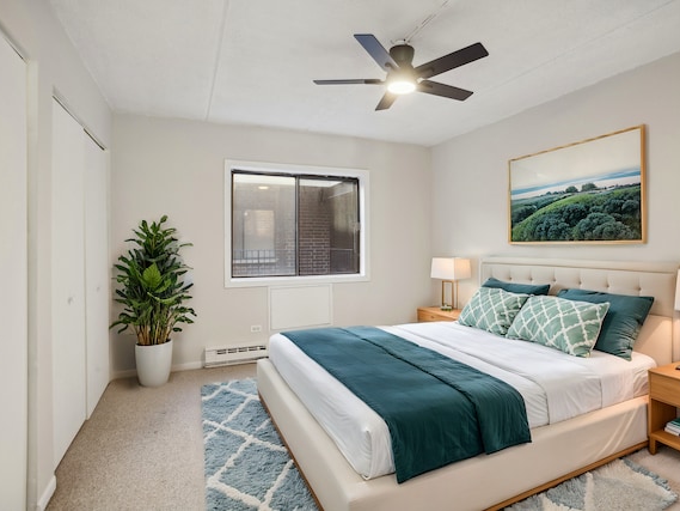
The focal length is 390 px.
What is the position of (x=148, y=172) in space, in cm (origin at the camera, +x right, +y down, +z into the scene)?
(-195, -84, 398)

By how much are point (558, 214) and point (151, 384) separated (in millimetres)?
4055

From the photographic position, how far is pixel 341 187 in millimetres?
5094

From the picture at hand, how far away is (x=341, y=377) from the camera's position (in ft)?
7.32

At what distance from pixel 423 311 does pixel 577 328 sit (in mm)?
2223

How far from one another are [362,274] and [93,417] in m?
3.11

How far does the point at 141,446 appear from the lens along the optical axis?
2.60m

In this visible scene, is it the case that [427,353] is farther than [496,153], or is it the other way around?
[496,153]

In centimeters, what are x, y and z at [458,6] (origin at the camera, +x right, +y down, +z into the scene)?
(67, -140, 216)

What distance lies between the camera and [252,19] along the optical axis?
229cm

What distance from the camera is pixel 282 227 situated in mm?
4857

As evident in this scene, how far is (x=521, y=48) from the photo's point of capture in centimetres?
262

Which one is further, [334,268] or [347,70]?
[334,268]

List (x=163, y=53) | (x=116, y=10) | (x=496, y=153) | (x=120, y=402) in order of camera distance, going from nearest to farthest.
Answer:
(x=116, y=10) < (x=163, y=53) < (x=120, y=402) < (x=496, y=153)

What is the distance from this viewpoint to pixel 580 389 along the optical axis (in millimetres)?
2262

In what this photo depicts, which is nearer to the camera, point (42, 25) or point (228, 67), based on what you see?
point (42, 25)

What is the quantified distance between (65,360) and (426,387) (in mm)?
2207

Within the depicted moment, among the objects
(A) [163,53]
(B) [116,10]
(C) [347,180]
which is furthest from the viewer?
(C) [347,180]

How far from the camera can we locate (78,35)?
248 cm

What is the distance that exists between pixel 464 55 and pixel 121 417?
136 inches

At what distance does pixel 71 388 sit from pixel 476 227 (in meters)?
4.02

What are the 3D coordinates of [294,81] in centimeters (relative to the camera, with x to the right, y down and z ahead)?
(-37, -140, 314)

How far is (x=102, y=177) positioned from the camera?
3.52 metres
